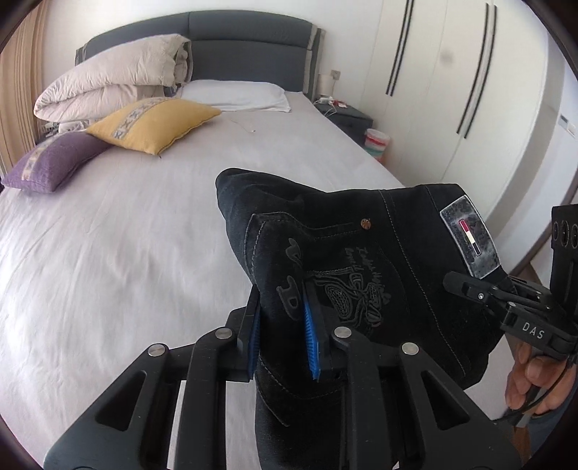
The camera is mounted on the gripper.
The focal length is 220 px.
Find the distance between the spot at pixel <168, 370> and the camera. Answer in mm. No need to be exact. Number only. 59
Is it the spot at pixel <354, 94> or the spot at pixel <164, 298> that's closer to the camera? spot at pixel <164, 298>
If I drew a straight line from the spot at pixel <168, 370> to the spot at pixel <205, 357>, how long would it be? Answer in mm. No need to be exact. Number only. 16
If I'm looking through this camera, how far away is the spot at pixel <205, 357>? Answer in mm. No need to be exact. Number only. 63
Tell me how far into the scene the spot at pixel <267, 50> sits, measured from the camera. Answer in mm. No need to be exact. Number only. 1385
